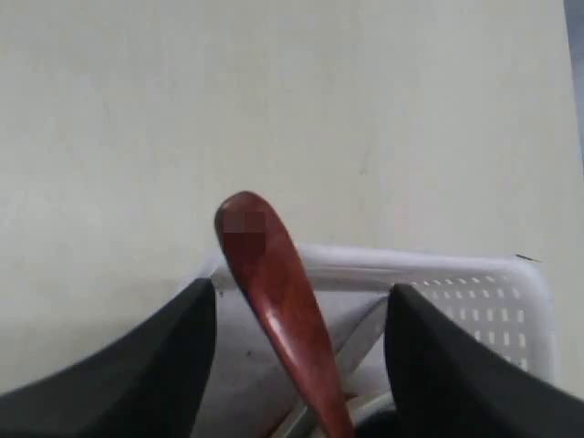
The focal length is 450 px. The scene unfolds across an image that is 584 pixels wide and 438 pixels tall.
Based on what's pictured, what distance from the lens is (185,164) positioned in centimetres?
22.4

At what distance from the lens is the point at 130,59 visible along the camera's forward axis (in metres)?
0.22

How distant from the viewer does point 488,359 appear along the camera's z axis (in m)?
0.08

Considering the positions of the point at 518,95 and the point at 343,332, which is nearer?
the point at 343,332

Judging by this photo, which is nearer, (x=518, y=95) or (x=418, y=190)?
(x=418, y=190)

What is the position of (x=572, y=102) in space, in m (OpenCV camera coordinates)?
(0.218, -0.076, 0.352)

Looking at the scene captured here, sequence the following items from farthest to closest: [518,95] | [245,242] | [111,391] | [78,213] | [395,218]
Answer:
[518,95]
[395,218]
[78,213]
[245,242]
[111,391]

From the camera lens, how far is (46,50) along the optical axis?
0.21m

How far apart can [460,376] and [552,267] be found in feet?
0.94

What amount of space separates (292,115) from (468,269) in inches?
5.00

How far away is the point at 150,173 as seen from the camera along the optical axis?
216 mm

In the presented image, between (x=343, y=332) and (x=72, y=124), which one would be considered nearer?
(x=72, y=124)

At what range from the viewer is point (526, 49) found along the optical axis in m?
0.34

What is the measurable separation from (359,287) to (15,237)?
16.5 centimetres

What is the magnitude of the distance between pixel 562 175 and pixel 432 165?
0.12 m

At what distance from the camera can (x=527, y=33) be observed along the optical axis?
34.3 cm

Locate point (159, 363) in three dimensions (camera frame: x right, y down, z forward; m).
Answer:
(-0.022, 0.027, 0.075)

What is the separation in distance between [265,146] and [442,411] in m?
0.18

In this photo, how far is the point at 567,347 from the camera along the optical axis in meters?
0.31

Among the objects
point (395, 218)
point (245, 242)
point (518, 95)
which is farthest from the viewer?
point (518, 95)

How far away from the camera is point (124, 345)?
8.1 cm

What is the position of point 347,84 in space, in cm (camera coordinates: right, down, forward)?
(3.3, -7.0, 27.0)

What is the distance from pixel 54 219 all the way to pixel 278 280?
0.14 m
